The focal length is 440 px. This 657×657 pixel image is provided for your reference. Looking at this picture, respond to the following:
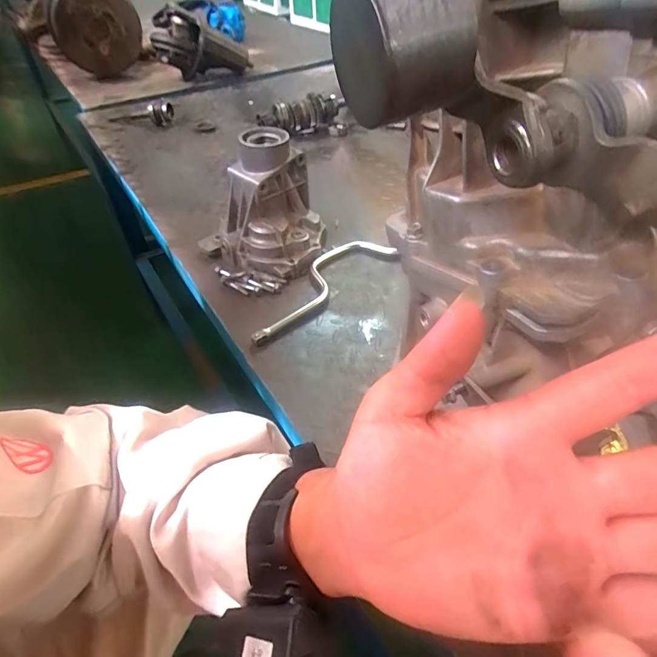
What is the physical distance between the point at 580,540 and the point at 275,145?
1.891 ft

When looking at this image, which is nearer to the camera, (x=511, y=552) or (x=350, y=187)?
(x=511, y=552)

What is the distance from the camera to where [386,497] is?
0.176 meters

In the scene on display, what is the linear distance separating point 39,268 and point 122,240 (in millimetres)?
389

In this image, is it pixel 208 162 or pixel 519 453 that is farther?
pixel 208 162

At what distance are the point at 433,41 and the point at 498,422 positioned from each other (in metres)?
0.137

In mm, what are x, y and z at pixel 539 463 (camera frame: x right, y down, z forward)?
(77, 50, 160)

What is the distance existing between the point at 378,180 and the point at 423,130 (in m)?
0.553

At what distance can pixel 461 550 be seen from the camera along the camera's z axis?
170 millimetres

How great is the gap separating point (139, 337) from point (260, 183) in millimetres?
1192

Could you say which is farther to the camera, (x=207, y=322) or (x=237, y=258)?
(x=207, y=322)

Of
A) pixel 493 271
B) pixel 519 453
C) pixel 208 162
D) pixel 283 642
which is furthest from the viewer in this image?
pixel 208 162

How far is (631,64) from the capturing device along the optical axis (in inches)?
7.71

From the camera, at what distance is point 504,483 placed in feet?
0.544

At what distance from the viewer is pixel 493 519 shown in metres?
0.168

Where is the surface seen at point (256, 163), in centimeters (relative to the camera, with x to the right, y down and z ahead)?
(-10.1, -23.1, 61.1)

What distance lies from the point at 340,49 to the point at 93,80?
4.416 feet

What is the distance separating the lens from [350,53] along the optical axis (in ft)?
0.537

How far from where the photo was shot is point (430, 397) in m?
0.177

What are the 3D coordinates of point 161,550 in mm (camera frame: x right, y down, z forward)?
(-99, 131, 259)

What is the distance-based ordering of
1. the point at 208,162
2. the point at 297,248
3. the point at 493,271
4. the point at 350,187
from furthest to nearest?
the point at 208,162
the point at 350,187
the point at 297,248
the point at 493,271

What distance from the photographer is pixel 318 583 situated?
0.213 meters

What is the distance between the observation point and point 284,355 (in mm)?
544
